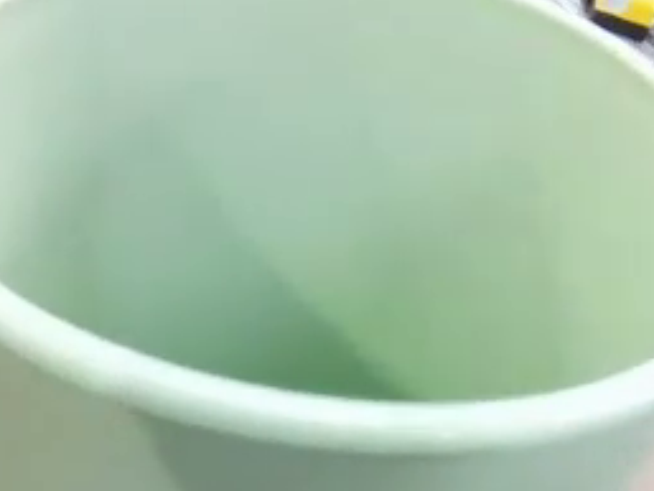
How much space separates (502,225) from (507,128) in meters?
0.012

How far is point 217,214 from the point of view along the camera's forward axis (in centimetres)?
12.2

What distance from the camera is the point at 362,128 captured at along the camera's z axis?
0.387 feet

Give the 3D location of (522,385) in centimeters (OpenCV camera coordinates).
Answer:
(2.5, 1.7, 11.4)

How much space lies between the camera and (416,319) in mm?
125

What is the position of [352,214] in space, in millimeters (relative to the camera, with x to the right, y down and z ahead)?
(3, -4, 123)

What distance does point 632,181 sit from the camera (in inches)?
3.77

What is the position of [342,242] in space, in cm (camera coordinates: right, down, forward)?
(0.2, 0.0, 12.5)

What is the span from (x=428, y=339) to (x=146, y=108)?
49mm

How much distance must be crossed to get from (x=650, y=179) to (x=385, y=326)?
0.047 metres

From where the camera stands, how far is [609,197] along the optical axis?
9.9 centimetres

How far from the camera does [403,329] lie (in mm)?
127

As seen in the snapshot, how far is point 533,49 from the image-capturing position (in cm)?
10.5

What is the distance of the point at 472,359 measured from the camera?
121mm

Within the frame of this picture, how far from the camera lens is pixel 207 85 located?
113 millimetres
